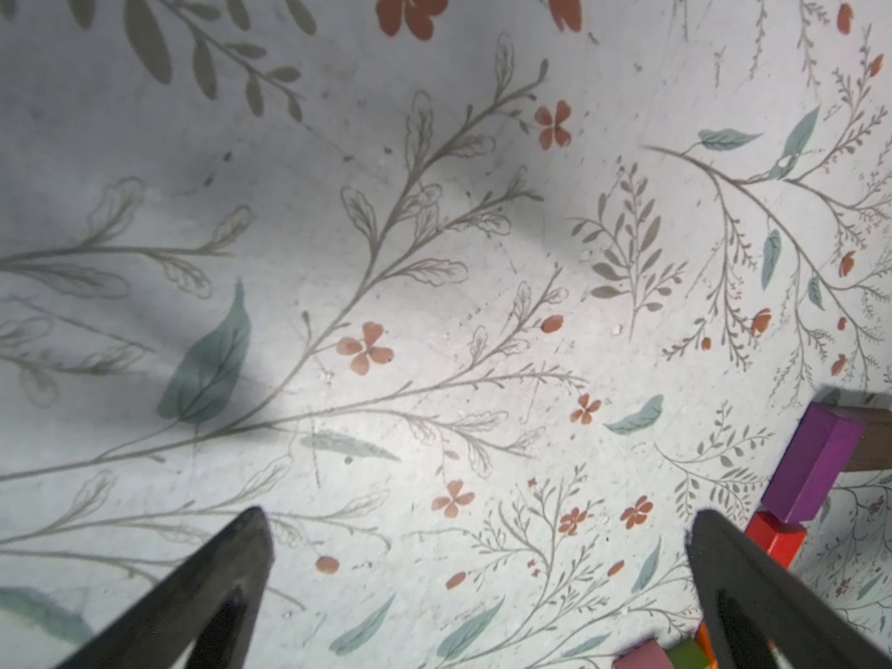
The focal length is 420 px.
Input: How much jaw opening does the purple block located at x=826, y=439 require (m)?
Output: About 0.03 m
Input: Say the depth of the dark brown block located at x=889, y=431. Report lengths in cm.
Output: About 23 cm
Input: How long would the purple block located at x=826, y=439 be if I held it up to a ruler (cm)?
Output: About 6 cm
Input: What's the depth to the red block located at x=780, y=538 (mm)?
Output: About 219 mm
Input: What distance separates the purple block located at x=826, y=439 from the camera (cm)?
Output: About 21 cm
